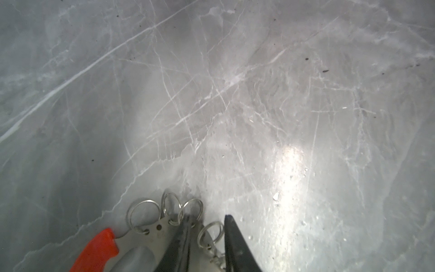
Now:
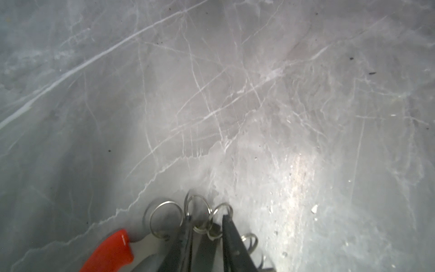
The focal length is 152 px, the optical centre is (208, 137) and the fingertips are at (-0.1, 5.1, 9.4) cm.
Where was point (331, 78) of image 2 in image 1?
[289, 78]
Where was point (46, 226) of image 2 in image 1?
[41, 231]
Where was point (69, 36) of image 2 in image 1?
[50, 58]
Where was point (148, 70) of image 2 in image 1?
[124, 85]
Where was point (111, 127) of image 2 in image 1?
[92, 139]
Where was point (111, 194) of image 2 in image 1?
[97, 198]
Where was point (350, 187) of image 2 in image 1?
[306, 174]
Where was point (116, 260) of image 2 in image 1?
[104, 255]
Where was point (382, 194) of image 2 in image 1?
[335, 178]
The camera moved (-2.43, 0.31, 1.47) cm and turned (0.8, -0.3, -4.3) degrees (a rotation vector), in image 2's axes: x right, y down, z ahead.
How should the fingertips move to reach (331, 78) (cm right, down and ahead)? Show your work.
In image 1: (289, 78)
Lens distortion: small
Corrected for the turn = (289, 78) rotated by (-0.8, 0.3, 4.3) degrees = (294, 87)
Shift in x = 294 - 331 = -37 px
Pixels from centre = 294 - 208 = 86 px
Depth = (focal length * move right - pixels from centre * move ahead) / shift = (152 * (-2.43) - 86 * 1.47) / (-37) = (-369.36 - 126.42) / (-37) = -495.78 / (-37) = 13.4 cm
Right of the camera: about 10.9 cm
Down from the camera: about -4.9 cm
From the fingertips = (right, down, depth) - fingertips = (10.9, -4.9, 13.4) - (-0.1, 5.1, 9.4) = (11.0, -10.0, 4.0) cm
Between the fingers? no
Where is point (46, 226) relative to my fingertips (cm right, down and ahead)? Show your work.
In image 1: (41, 231)
Lens distortion: small
Corrected for the turn = (41, 231) rotated by (-0.8, 0.3, 4.3) degrees = (35, 221)
Shift in x = 35 - 46 = -11 px
Pixels from centre = 35 - 208 = -173 px
Depth = (focal length * move right - pixels from centre * move ahead) / shift = (152 * (-2.43) - (-173) * 1.47) / (-11) = (-369.36 - (-254.31)) / (-11) = -115.05 / (-11) = 10.5 cm
Right of the camera: about -11.2 cm
Down from the camera: about 5.7 cm
From the fingertips = (right, down, depth) - fingertips = (-11.2, 5.7, 10.5) - (-0.1, 5.1, 9.4) = (-11.1, 0.6, 1.1) cm
Between the fingers? no
